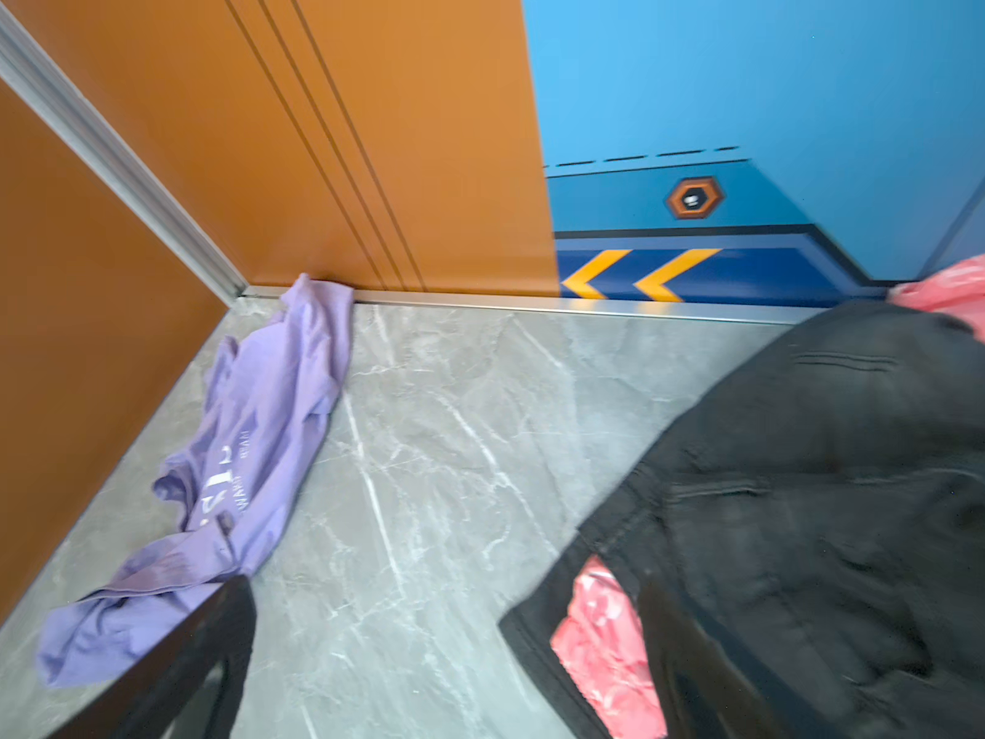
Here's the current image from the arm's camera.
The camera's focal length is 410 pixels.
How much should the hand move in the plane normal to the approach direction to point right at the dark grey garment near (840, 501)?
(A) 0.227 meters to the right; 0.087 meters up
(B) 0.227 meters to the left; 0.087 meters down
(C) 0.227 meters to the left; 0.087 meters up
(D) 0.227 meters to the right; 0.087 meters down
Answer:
D
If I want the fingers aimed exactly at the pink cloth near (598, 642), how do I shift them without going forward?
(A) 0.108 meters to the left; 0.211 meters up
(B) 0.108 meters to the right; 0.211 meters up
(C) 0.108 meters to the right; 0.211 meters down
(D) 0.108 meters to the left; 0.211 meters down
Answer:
C
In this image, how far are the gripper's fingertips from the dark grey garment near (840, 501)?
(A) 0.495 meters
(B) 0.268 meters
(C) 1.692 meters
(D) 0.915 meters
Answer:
B
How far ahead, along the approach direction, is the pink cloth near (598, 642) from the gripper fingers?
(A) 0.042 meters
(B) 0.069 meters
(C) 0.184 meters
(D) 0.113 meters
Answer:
D
